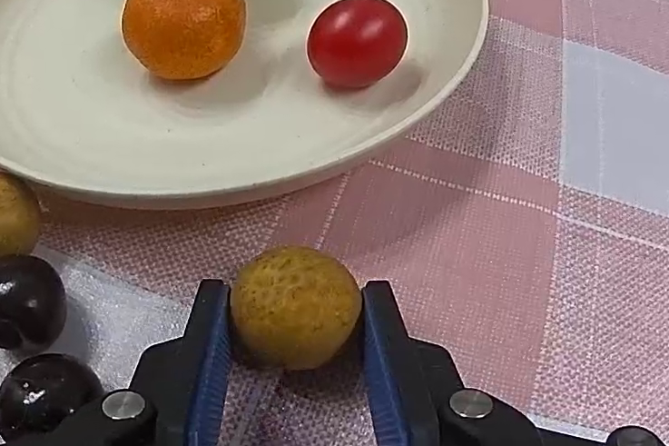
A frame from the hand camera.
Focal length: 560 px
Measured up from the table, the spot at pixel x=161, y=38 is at 2.6 cm.
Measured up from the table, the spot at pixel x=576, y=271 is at 0.0 cm.
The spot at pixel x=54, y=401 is 2.1 cm above the table.
